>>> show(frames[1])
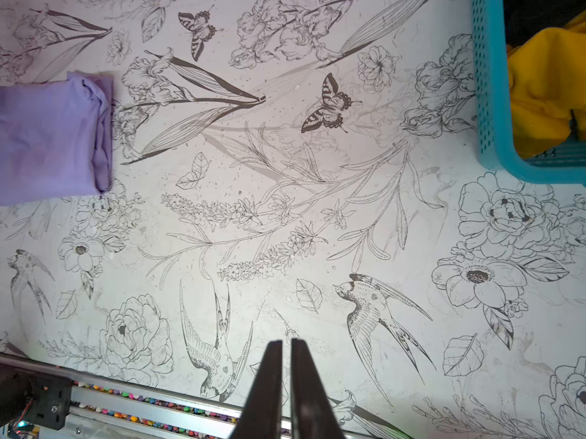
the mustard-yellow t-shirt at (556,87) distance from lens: 0.252 meters.
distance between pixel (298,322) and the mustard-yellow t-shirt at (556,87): 0.375 meters.
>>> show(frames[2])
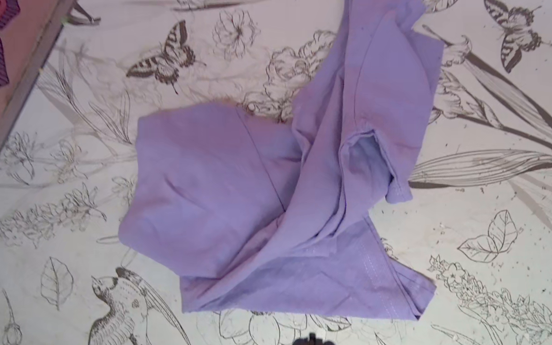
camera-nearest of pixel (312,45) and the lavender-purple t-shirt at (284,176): The lavender-purple t-shirt at (284,176).
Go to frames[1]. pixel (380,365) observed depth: 0.325 meters.
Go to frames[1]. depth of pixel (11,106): 0.454 meters.
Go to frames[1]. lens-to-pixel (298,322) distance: 0.347 meters.
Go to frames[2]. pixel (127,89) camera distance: 0.392 meters.
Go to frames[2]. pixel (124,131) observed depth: 0.381 meters.
